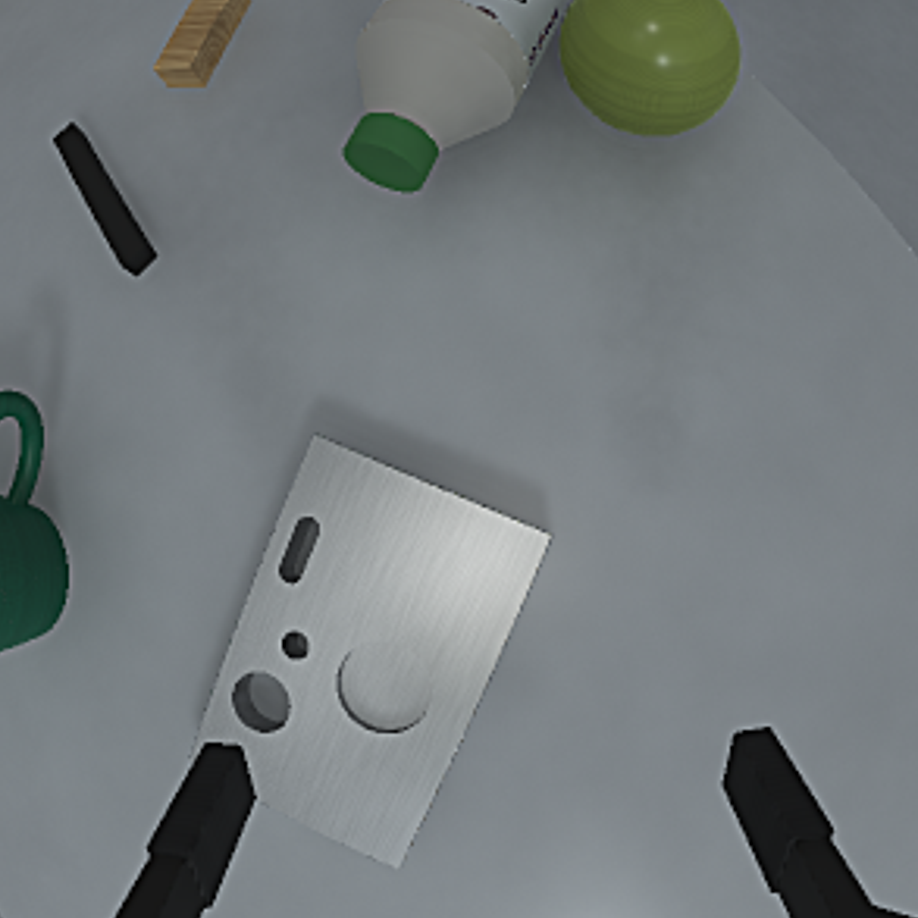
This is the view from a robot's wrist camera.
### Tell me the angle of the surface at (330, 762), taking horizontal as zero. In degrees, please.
0

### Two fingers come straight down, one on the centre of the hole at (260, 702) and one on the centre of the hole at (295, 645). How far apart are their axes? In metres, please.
0.025

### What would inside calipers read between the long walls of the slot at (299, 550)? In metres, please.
0.009

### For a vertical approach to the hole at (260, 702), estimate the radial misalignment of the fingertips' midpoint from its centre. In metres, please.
0.082

